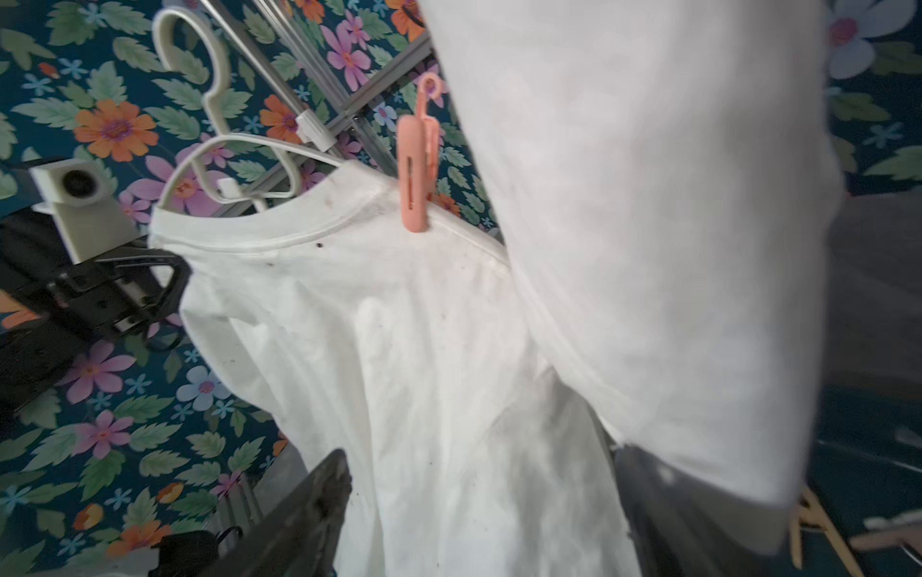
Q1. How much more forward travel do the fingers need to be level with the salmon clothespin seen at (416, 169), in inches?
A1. 4.9

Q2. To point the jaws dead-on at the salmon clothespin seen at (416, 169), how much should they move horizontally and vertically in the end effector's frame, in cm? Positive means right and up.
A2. (-3.5, 5.9)

